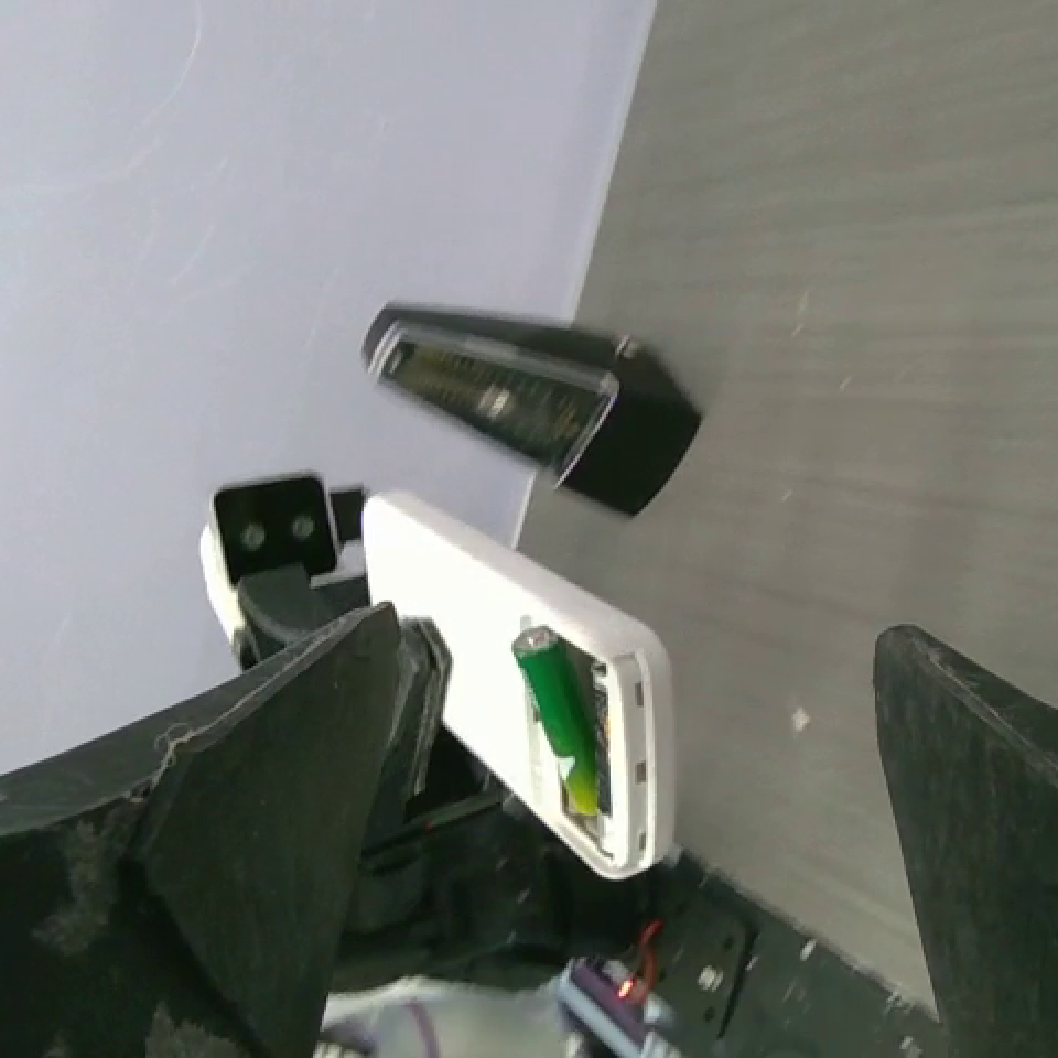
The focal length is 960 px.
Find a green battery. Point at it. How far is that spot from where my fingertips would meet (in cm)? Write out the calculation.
Where the fingertips would meet: at (631, 639), depth ≈ 14.9 cm
Green battery: at (538, 649), depth ≈ 18.7 cm
Forward = object depth - fingertip depth = 18.7 - 14.9 = 3.8 cm
Right of the fingertips ≈ -1.9 cm
Down from the fingertips ≈ 0.6 cm
Distance = √(forward² + right² + down²) = √(3.8² + (-1.9)² + 0.6²) = 4.3 cm
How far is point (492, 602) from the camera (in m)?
0.21
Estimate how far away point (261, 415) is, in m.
0.70
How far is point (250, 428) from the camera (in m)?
0.69
